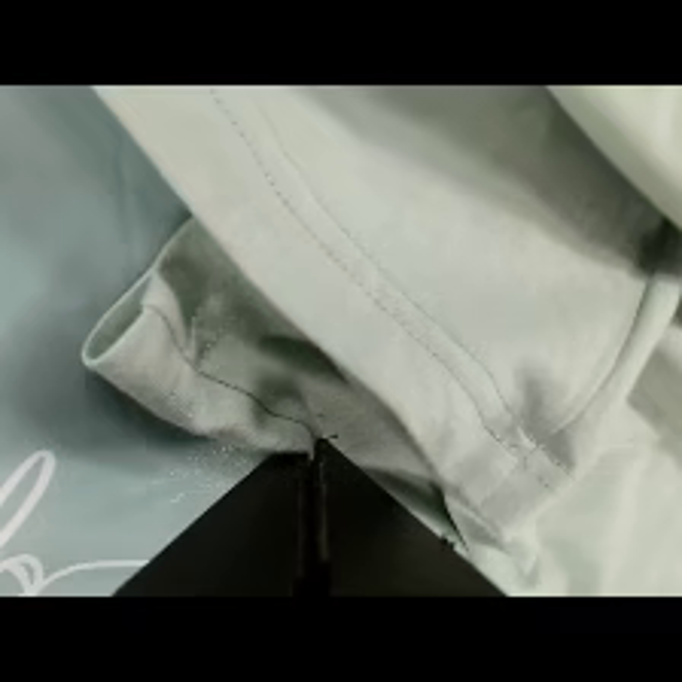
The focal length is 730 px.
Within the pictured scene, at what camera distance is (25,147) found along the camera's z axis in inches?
4.78

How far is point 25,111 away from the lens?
0.119 m

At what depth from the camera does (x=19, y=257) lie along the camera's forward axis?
0.127 meters
